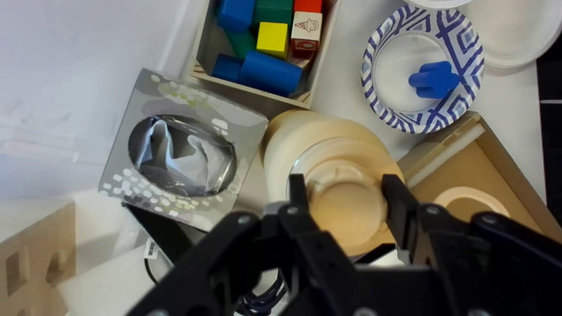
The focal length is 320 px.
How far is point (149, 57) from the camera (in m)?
0.361
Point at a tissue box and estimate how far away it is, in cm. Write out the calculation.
Pixel: (190, 135)
Endpoints: (119, 129), (245, 175)
Apparent span = sqrt((245 - 119)**2 + (175 - 129)**2) = 134 px
Actual span ~ 11.3 cm
Distance = focal length * actual span / apparent span = 320 * 11.3 / 134 = 27.0 cm
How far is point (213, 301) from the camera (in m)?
0.084
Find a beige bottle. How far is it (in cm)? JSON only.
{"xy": [318, 146], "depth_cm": 18.5}
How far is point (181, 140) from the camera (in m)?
0.258
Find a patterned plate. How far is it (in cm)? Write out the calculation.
Pixel: (445, 25)
Endpoints: (361, 65), (482, 75)
Apparent span = sqrt((482 - 361)**2 + (75 - 65)**2) = 121 px
Actual span ~ 15.1 cm
Distance = focal length * actual span / apparent span = 320 * 15.1 / 121 = 39.9 cm
